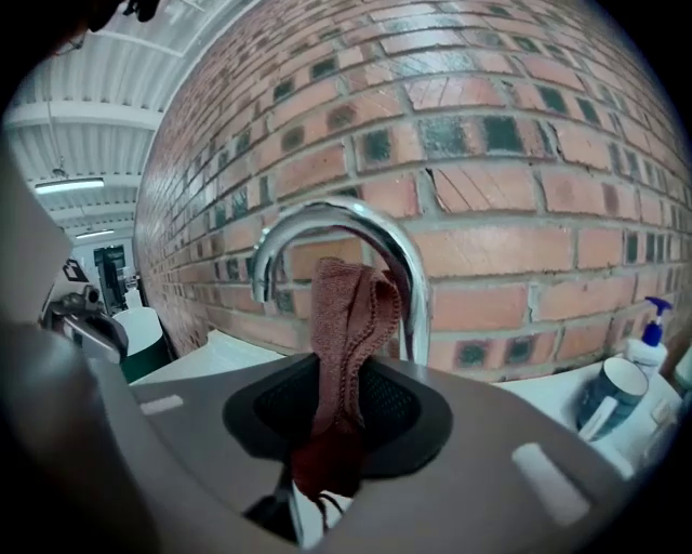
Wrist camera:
(1) If I'm looking through this camera, how far away is the cloth near (347, 319), in cm? A rough figure will do. Reply in plain English.
Solution: The distance from the camera to the cloth near (347, 319) is 10 cm.
(2) If I'm looking through this camera, how far away is pixel (477, 272), in cm? A rough figure will do. Reply in plain English.
Solution: The distance from the camera to pixel (477, 272) is 14 cm.
(3) If I'm looking through this camera, how far away is pixel (284, 210), in cm? A rough figure will do. Reply in plain English.
Solution: The distance from the camera to pixel (284, 210) is 22 cm.
(4) If I'm looking through this camera, how far away is pixel (329, 363), in cm? A rough figure will do. Reply in plain English.
Solution: The distance from the camera to pixel (329, 363) is 9 cm.
(5) If I'm looking through this camera, how far away is pixel (387, 303), in cm? A rough figure will do. Reply in plain English.
Solution: The distance from the camera to pixel (387, 303) is 10 cm.
(6) If I'm looking through this camera, how far away is pixel (428, 176), in cm? A rough figure will do. Reply in plain English.
Solution: The distance from the camera to pixel (428, 176) is 14 cm.
